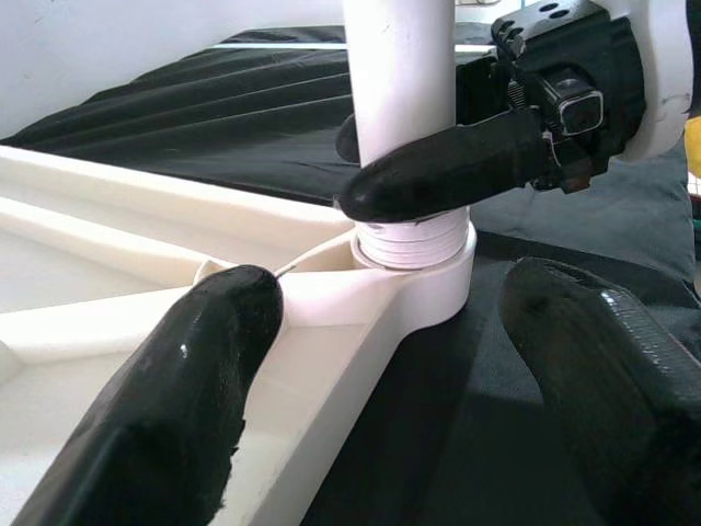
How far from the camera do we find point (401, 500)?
0.16 meters

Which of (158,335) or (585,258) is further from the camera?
(585,258)

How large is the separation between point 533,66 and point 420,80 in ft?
0.12

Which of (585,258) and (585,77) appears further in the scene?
(585,258)

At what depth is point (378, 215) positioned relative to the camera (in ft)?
0.49

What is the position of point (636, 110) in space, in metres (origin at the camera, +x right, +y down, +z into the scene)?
(0.085, -0.045, 0.134)

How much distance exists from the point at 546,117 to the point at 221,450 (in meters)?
0.13

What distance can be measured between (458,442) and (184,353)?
0.467 feet

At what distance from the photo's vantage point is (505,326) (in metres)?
0.10

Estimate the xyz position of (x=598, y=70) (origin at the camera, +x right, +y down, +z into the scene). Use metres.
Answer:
(0.071, -0.055, 0.129)

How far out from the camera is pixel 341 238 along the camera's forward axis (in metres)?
0.23

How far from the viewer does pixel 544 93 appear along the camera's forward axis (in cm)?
13.3

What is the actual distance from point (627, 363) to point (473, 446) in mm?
126

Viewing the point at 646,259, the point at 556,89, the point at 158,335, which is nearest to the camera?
the point at 158,335

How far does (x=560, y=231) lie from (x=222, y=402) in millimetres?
275

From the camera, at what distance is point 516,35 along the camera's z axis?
14.0 cm

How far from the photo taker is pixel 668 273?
24.8 centimetres

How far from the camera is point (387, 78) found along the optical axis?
5.88 inches

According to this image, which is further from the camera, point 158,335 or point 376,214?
point 376,214

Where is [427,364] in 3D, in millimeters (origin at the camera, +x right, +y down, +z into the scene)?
(34, 48, 208)

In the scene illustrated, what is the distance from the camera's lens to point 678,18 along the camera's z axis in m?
0.12

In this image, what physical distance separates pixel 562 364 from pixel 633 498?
0.02 m

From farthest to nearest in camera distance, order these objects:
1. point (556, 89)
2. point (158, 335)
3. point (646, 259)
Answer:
1. point (646, 259)
2. point (556, 89)
3. point (158, 335)
